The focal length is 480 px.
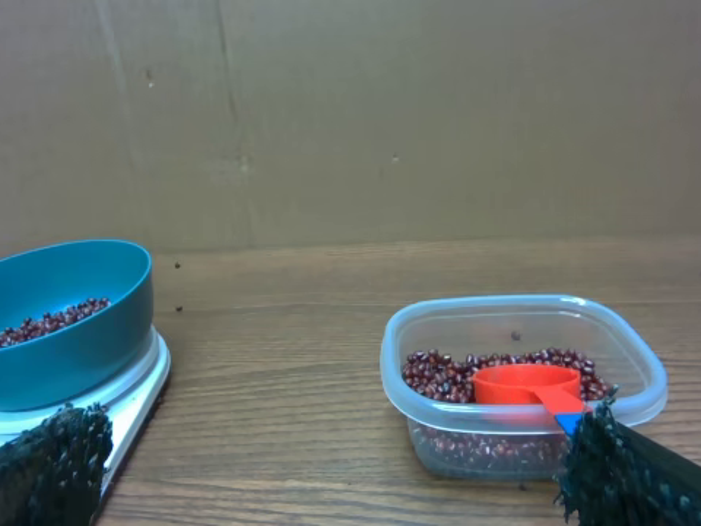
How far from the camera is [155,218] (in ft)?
2.084

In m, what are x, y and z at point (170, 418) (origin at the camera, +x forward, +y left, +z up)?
(0.359, 0.138, -0.119)

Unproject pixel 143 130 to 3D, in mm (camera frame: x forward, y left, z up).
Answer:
(586, 259, 165)

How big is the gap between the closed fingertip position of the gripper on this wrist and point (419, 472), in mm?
233

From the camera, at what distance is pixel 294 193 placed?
2.004 ft

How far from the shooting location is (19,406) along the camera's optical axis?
305 mm

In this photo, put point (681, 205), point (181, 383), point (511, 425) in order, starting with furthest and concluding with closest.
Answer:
point (681, 205), point (181, 383), point (511, 425)

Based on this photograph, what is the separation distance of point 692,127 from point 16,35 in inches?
31.45

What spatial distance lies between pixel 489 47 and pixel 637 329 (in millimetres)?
332

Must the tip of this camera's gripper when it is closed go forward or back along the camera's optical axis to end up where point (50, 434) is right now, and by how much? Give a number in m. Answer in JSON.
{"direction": "back", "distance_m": 0.018}

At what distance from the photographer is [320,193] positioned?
1.997 feet

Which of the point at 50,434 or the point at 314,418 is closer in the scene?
the point at 50,434

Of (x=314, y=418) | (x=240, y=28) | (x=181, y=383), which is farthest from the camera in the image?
(x=240, y=28)

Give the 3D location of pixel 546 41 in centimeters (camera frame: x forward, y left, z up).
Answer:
(52.1, -21.7, 24.4)

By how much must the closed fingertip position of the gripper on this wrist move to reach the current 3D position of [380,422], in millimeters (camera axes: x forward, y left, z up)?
(247, -23, -81)

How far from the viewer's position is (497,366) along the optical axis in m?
0.319

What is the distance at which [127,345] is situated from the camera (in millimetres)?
342

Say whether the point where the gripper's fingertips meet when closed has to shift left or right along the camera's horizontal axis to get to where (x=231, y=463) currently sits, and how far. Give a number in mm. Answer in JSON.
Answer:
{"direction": "left", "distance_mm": 78}

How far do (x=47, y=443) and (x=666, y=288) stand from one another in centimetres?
54.5

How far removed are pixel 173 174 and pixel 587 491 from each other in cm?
60.5

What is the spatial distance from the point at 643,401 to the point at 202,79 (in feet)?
1.761

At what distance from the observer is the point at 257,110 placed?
56.9 centimetres

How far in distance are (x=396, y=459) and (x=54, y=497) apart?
0.861 ft

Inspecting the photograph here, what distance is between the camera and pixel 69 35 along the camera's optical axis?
0.544 meters

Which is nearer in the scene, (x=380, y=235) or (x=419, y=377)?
(x=419, y=377)

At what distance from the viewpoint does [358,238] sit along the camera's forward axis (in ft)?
2.074
